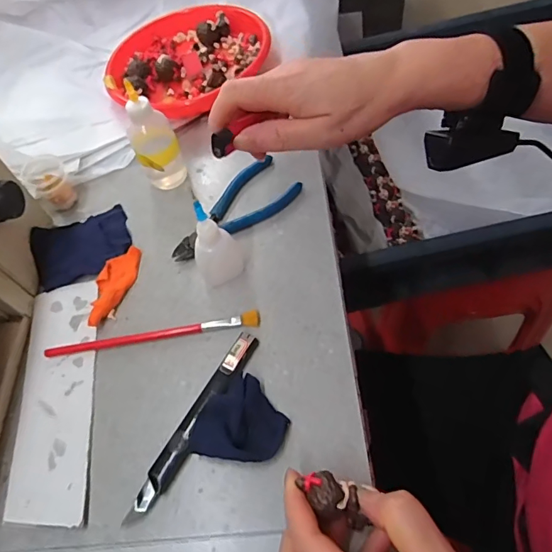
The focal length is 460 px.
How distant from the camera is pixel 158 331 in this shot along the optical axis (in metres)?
0.361

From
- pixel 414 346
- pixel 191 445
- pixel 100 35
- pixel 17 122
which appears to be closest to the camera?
pixel 191 445

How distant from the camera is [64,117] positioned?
503 millimetres

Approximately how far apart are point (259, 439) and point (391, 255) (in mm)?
281

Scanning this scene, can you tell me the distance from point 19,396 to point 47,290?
0.288ft

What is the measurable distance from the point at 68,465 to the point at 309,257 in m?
0.232

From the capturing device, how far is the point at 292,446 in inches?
12.14

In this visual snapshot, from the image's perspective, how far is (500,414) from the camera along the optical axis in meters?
0.567

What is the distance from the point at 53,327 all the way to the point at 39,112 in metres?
0.267

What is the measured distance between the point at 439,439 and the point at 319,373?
0.318 m

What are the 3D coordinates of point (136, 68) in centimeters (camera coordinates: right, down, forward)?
(-15.1, -22.5, 50.1)

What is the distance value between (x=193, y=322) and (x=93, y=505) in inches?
5.48

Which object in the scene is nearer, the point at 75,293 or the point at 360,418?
the point at 360,418

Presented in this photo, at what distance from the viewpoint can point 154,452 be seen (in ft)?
1.025

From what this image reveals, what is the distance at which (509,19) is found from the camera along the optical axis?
711 millimetres

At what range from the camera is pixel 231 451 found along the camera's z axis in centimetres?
29.7

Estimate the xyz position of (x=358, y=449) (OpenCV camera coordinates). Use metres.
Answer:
(0.055, 0.115, 0.305)

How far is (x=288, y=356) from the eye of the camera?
34.0 centimetres

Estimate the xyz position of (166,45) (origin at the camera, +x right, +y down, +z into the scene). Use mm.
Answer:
(-129, -273, 548)

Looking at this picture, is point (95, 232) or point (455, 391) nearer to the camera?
point (95, 232)

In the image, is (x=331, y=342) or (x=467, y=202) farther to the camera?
(x=467, y=202)

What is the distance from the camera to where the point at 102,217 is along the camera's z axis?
16.84 inches

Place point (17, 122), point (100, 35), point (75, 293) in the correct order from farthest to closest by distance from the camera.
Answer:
point (100, 35), point (17, 122), point (75, 293)
